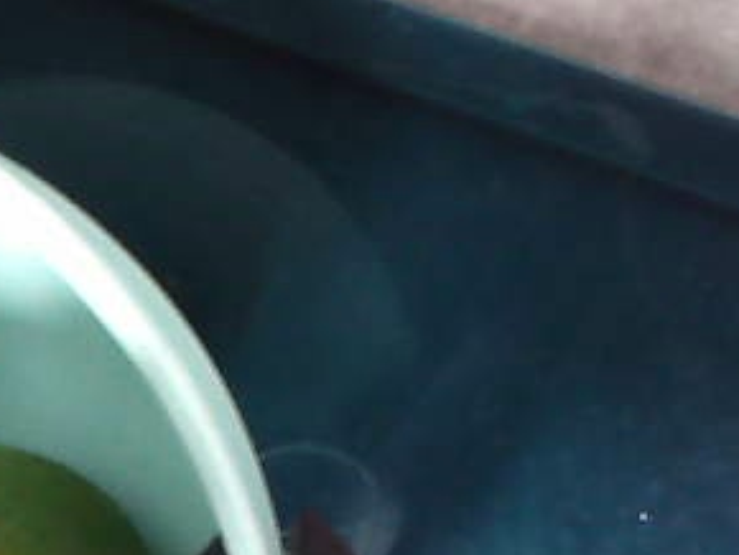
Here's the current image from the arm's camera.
Input: Let me know the depth of the spot at pixel x=444, y=398. (Unit: inches) Digits only.
Output: 6
Input: distance from the spot at pixel x=485, y=533 to the spot at pixel x=610, y=360 (inches)? Digits only.
Output: 1
Input: How far from the camera would you say the spot at pixel x=625, y=515 is (inches)? Digits only.
Output: 6
Input: quick q: the spot at pixel x=485, y=533 under 3 inches from the cam?
Output: Nope
Input: Find the distance between the spot at pixel x=342, y=530 and the camera. (Unit: inches) Digits only.
Output: 6
Input: How far from the camera would you say the spot at pixel x=138, y=502 is (inches)? Digits only.
Output: 5
Input: How far is it from the spot at pixel x=138, y=502 over to the spot at pixel x=625, y=515 (inches)? Digits only.
Output: 2
